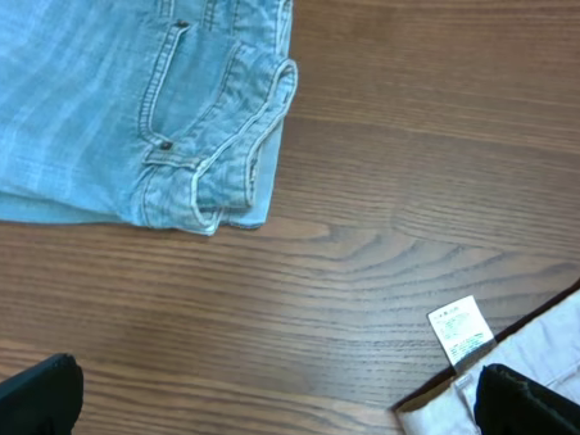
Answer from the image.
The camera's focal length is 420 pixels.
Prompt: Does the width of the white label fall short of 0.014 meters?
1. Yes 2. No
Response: 2. No

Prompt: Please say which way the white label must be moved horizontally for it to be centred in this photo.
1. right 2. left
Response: 2. left

